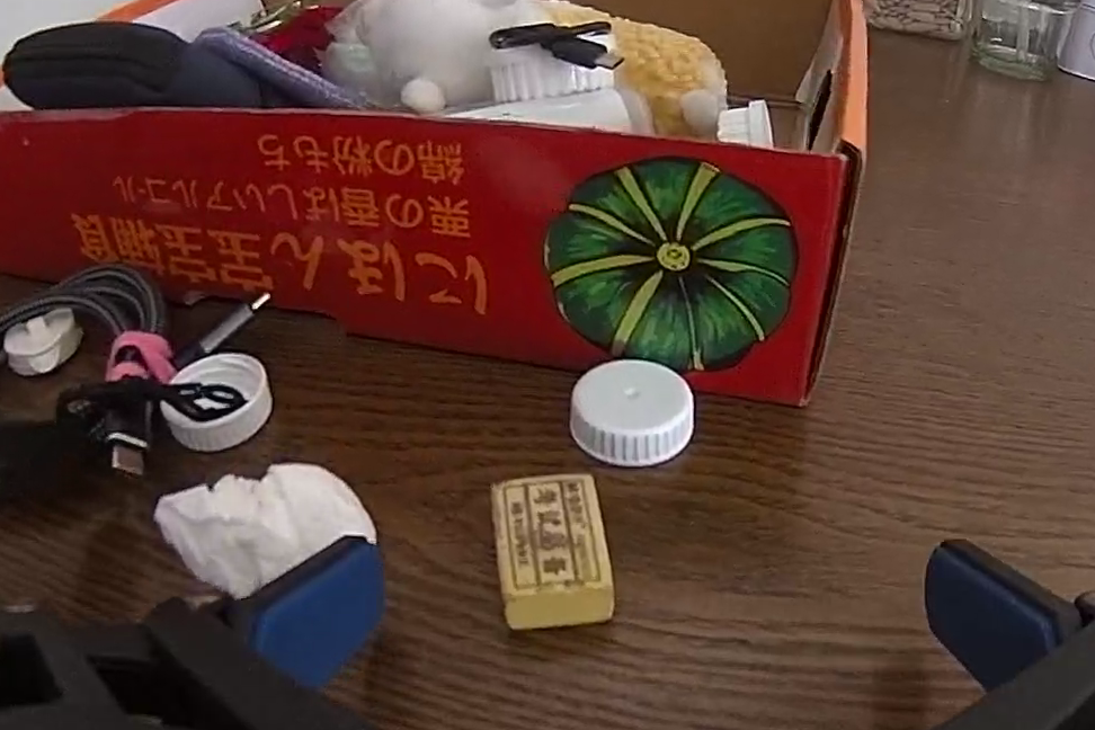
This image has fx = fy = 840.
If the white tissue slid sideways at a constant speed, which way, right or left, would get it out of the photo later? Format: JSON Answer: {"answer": "right"}
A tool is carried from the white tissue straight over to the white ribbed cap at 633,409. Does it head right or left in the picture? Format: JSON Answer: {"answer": "right"}
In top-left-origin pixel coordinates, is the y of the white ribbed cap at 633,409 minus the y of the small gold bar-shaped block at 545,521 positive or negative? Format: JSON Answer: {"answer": "negative"}
